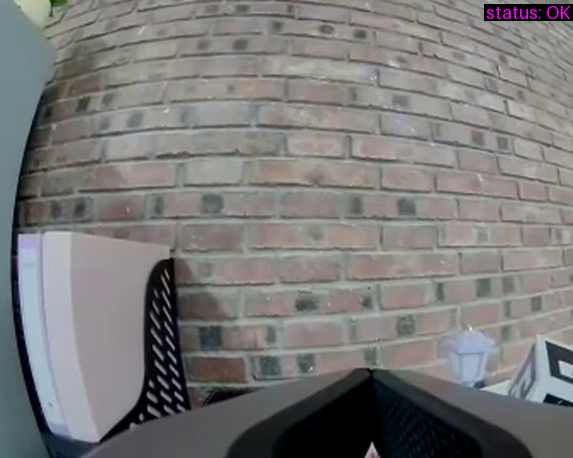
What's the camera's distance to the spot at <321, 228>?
About 460 millimetres.
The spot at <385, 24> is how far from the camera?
About 507 millimetres.
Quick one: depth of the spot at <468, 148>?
About 462 millimetres.
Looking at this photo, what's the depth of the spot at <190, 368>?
About 449 millimetres.
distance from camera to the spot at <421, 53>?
About 494 millimetres.
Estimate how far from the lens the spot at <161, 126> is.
About 503 millimetres.
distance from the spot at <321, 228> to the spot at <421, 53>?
About 495 millimetres.
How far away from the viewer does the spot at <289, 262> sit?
About 456 millimetres.
